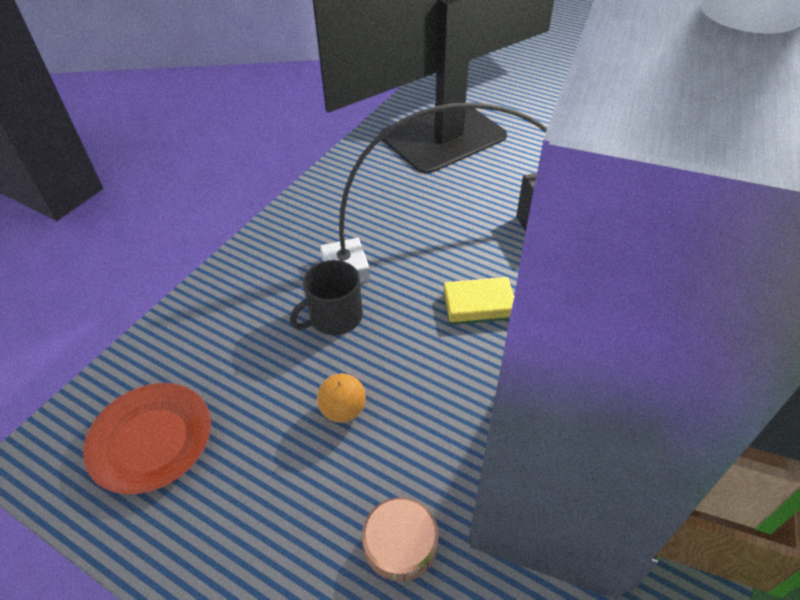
what's the real distance the can @ [400, 539] to the mug @ [331, 286] Answer: 407 millimetres.
Depth reading at the mug @ [331, 286]? Answer: 948 millimetres.
How far away does the plate @ [147, 438] sit from the point where this was shot? Answer: 800 millimetres.
Which is closer: the can @ [400, 539], the monitor @ [414, 50]? Answer: The can.
What is the range offset of the surface at [330, 281] behind the surface at [517, 507]? Answer: 349 millimetres.
